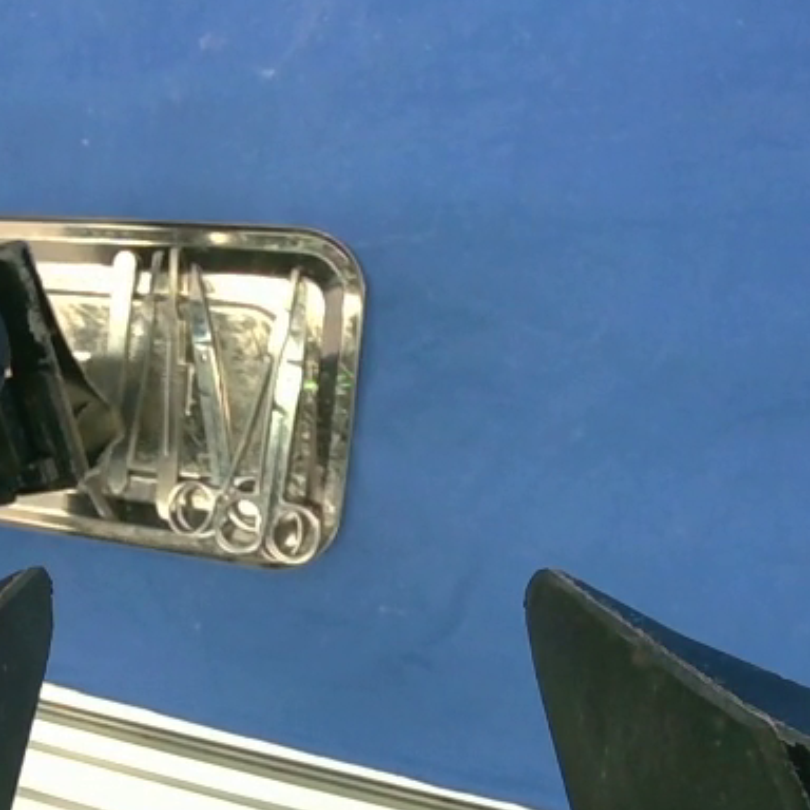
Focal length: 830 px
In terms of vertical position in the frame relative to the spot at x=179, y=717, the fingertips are further up.
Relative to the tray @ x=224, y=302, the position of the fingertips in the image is lower.
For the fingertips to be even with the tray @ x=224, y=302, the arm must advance 25.6 cm.
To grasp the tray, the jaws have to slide left.
